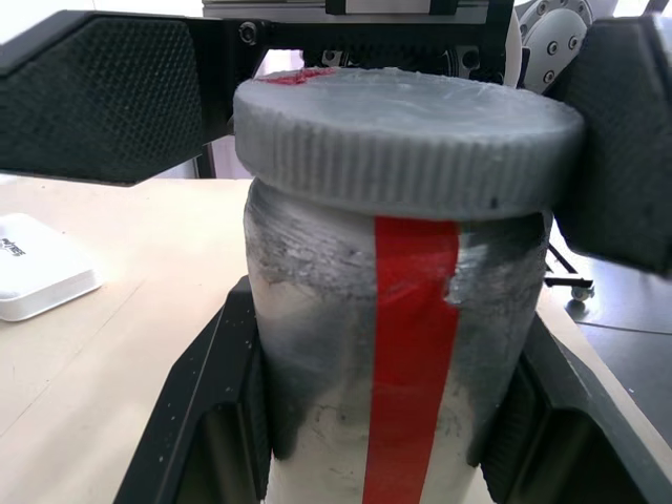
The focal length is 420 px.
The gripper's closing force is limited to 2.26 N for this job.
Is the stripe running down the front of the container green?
No, the stripe is red.
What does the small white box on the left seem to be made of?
Smooth plastic
Quick one: depth of pixel (193, 415)? Round it.
About 2 inches from the camera.
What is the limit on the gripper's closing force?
The closing force is limited to 2.26 N.
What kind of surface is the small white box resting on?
A pale wooden tabletop
Estimate the camera's range to pixel (129, 329). Round it.
Roughly 13 inches.
What depth does the camera see pixel (302, 337) at? Round it.
2 inches, roughly.
If I'm looking through this camera, how far away is the jar at pixel (399, 347)? Round it.
Depth: 2 inches.
